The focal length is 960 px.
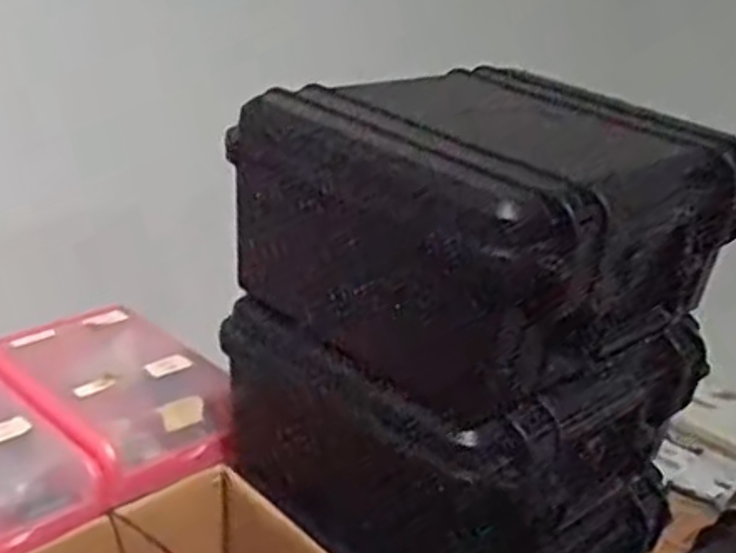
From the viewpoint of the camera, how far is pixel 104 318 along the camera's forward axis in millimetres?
770

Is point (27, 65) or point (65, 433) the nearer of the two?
point (65, 433)

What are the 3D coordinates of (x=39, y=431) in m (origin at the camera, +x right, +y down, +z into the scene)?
(-0.215, 0.102, 0.626)

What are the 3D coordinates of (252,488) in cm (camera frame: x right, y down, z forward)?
(-7.5, 13.9, 62.2)

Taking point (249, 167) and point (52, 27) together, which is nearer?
point (249, 167)

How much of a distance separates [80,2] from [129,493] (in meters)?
0.390

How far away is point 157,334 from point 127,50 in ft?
0.748

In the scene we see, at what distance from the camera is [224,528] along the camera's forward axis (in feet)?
2.097

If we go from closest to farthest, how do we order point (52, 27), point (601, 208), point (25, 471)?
point (601, 208), point (25, 471), point (52, 27)

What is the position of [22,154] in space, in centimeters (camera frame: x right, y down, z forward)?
(-28.8, -10.1, 81.1)

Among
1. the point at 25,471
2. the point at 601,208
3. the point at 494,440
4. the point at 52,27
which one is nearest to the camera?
the point at 601,208

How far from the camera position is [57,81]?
792mm

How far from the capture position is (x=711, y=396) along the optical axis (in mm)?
2003

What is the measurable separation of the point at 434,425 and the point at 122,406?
0.889 feet

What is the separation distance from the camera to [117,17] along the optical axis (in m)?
0.767

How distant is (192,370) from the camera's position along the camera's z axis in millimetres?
716

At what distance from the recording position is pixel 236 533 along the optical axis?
63.5 centimetres

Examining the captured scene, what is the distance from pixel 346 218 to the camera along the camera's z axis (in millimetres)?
543

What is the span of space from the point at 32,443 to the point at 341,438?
0.673ft

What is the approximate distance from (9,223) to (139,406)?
235 millimetres

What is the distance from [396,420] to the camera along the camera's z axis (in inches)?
22.00

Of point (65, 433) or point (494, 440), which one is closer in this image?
point (494, 440)

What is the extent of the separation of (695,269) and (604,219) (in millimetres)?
145
